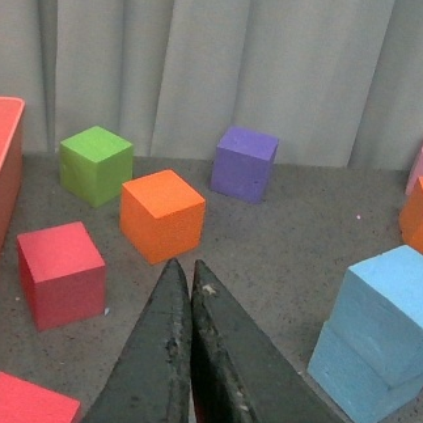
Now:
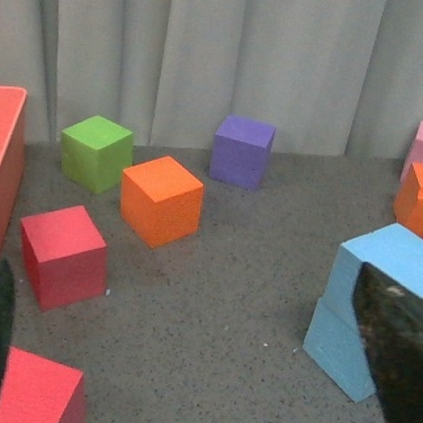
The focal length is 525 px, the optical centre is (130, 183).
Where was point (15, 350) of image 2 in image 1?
[9, 377]
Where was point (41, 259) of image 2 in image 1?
[37, 279]
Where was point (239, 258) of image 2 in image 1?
[241, 275]
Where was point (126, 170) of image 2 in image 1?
[126, 185]
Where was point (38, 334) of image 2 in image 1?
[34, 356]
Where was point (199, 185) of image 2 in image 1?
[201, 200]
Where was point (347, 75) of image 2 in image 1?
[352, 85]
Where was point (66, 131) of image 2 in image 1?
[64, 143]
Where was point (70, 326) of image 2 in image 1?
[67, 348]
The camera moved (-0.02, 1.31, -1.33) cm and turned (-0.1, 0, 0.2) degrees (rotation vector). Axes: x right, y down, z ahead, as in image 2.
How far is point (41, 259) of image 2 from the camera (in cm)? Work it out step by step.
In image 1: (37, 279)
Lens distortion: small
With the camera's turn undone = (37, 279) rotated by (0.1, 0, -0.2) degrees = (37, 278)
Parallax in y = 278 - 259 = 19 px
Pixels from centre = 278 - 183 = 95 px
Depth = (focal length · move down - pixels from centre · move ahead) / parallax = (525 · 1.31 - 95 · (-1.33)) / 19 = (687.75 - (-126.35)) / 19 = 814.1 / 19 = 42.8 cm
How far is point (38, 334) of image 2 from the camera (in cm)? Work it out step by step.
In image 1: (34, 356)
Lens distortion: small
With the camera's turn undone = (34, 356) rotated by (0.1, 0, -0.2) degrees = (35, 355)
Parallax in y = 355 - 334 = 21 px
Pixels from centre = 355 - 183 = 172 px
Depth = (focal length · move down - pixels from centre · move ahead) / parallax = (525 · 1.31 - 172 · (-1.33)) / 21 = (687.75 - (-228.76)) / 21 = 916.51 / 21 = 43.6 cm
